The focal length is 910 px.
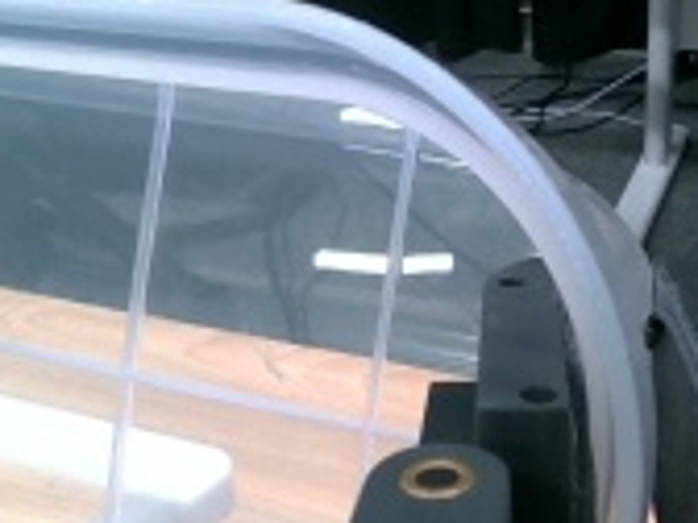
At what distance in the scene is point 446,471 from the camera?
2.78 inches

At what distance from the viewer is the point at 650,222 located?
1.474 m

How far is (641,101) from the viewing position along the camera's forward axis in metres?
1.804

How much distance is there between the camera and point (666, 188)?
60.96 inches

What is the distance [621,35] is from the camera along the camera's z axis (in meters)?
1.938

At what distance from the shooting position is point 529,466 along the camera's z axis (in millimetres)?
73

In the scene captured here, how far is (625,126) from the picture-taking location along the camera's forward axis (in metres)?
1.740

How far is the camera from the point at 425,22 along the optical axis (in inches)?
80.94
